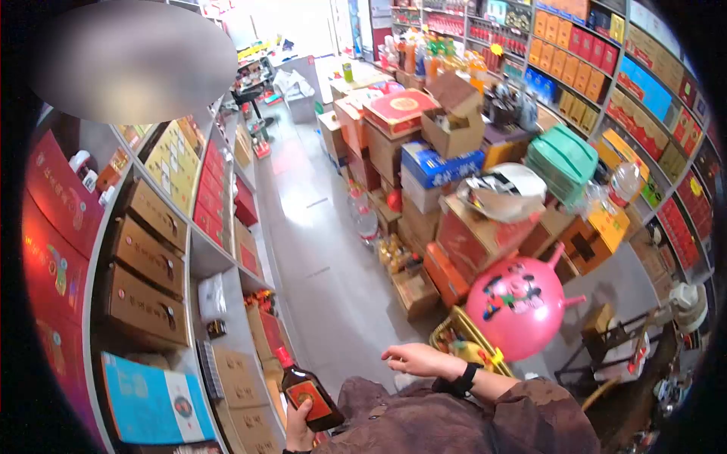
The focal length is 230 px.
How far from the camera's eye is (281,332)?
116.7 centimetres

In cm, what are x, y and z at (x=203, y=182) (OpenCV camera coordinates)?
(-87.8, -22.9, 93.0)

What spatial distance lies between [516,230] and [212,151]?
5.496 feet

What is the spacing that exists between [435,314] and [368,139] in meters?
1.067

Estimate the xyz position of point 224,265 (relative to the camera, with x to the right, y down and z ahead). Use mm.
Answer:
(-716, 178, 925)

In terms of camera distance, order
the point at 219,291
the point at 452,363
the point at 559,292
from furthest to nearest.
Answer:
the point at 219,291
the point at 559,292
the point at 452,363

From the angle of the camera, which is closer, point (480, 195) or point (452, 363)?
point (452, 363)

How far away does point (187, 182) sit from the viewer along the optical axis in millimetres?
741

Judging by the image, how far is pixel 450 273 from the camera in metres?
1.022

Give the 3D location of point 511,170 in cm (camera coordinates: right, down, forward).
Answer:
(49.3, -21.0, 73.0)

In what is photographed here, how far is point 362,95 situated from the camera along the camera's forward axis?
1144 mm

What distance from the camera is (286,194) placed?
7.246 feet

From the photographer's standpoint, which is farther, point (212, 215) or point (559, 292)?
point (212, 215)

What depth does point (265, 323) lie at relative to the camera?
3.449 ft

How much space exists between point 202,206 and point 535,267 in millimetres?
1408

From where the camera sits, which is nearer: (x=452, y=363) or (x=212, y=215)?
(x=452, y=363)

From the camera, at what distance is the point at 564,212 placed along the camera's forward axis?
86.1 centimetres

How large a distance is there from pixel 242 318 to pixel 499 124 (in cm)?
145.1

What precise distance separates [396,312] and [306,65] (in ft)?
9.762

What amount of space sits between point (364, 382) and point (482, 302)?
522mm

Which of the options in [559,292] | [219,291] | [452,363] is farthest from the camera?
[219,291]

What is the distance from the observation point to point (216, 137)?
1.313m

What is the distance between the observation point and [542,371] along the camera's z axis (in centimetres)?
111.4
